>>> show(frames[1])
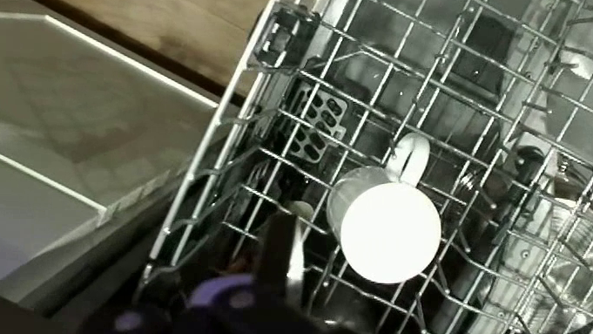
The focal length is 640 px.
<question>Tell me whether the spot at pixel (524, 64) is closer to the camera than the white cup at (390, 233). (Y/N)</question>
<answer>N</answer>
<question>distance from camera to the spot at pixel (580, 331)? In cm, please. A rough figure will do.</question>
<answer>62</answer>
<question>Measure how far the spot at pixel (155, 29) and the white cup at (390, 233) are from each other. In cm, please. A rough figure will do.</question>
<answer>86</answer>
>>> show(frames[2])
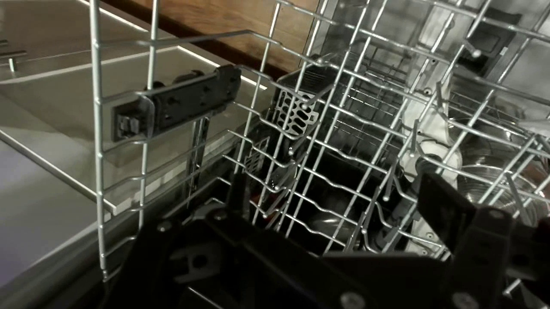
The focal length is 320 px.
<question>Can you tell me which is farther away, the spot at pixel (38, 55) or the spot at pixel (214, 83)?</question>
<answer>spot at pixel (38, 55)</answer>
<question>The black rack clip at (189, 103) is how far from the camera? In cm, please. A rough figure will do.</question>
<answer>31</answer>
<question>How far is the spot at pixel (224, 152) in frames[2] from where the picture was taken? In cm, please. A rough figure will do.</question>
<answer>62</answer>
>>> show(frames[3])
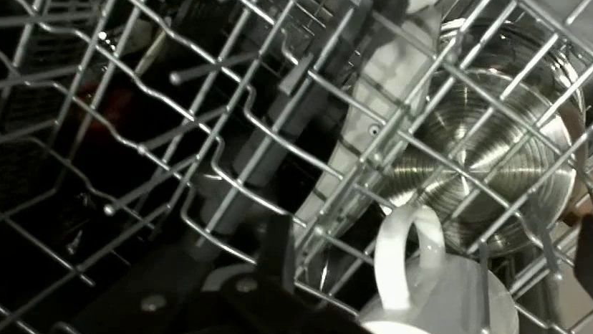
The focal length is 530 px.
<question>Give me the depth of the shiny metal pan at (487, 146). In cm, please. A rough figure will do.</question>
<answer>31</answer>
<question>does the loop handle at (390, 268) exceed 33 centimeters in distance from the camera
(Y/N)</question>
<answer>N</answer>
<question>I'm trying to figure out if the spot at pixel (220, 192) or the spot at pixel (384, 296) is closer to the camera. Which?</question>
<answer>spot at pixel (384, 296)</answer>
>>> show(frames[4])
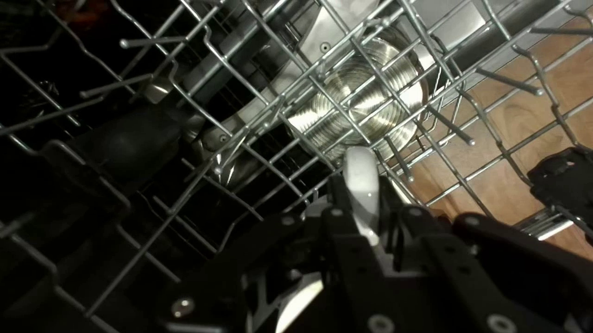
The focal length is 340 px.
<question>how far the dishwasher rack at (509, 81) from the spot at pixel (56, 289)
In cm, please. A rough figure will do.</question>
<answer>30</answer>
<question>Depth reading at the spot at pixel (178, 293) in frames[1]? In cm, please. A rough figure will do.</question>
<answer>50</answer>
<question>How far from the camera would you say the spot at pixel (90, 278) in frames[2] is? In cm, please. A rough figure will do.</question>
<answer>39</answer>
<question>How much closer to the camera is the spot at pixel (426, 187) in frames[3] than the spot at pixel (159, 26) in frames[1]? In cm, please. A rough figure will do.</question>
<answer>93</answer>
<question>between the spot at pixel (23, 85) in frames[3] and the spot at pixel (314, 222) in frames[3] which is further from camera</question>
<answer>spot at pixel (23, 85) in frames[3]</answer>
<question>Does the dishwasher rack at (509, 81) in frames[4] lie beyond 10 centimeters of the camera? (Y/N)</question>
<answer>Y</answer>
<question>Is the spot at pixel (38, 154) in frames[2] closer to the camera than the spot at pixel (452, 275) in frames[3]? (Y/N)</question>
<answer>N</answer>
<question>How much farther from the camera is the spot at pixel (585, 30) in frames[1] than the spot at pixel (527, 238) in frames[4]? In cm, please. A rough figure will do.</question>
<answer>45</answer>
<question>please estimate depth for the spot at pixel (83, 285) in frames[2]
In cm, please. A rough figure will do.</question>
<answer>38</answer>
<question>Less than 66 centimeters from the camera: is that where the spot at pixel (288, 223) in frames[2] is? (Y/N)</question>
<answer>Y</answer>
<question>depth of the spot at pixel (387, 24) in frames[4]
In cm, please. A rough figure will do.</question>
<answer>25</answer>
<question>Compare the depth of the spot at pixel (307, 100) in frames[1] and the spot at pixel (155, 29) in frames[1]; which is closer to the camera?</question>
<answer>spot at pixel (307, 100) in frames[1]</answer>
